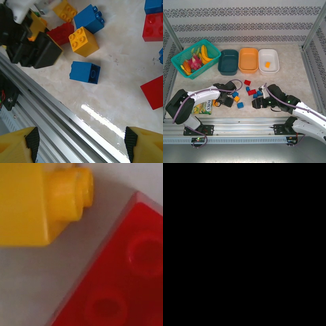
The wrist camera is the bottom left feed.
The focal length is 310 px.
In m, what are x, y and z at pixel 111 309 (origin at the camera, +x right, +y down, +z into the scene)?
(0.007, 0.015, 0.071)

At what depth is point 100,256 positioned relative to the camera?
2.74 inches

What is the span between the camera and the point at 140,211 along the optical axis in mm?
66

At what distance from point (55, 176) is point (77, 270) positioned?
0.040 meters

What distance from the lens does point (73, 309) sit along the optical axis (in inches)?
2.93

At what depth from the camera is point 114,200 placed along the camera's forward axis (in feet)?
0.279

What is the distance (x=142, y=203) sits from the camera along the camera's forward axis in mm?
66

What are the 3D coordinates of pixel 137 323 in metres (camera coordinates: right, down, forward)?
(0.013, 0.019, 0.072)

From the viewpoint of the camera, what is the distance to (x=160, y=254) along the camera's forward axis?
0.210 ft

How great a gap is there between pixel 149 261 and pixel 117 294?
0.011 meters

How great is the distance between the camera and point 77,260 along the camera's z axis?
9.2cm

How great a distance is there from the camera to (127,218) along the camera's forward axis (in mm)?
67

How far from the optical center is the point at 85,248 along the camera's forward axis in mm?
90

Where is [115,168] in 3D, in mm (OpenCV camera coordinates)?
(9, -20, 83)
